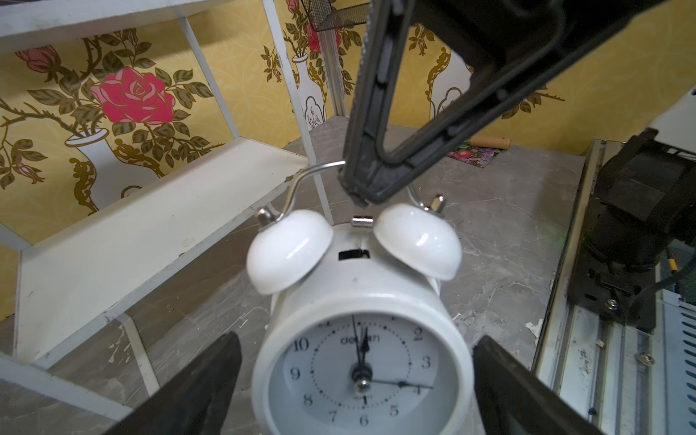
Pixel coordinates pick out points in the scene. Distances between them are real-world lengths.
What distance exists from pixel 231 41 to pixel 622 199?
79.3cm

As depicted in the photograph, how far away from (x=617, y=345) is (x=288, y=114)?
2.756 feet

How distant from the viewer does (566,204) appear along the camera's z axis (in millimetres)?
400

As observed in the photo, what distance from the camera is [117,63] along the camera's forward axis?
476 mm

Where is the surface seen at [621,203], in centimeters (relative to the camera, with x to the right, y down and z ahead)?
(28.9, -0.7, 25.8)

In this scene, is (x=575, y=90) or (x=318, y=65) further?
(x=318, y=65)

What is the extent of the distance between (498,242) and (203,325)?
0.452 meters

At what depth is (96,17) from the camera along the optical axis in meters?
0.148

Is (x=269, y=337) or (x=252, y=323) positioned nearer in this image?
(x=269, y=337)

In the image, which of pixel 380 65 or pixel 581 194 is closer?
pixel 380 65

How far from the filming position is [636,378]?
23.0cm

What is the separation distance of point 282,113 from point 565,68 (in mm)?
804

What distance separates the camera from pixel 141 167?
549 mm

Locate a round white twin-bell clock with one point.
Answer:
(361, 339)

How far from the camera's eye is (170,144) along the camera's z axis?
22.77 inches

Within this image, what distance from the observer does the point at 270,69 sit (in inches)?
28.05

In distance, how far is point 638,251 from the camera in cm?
27.5

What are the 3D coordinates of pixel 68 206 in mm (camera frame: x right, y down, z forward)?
(-557, -7, 480)
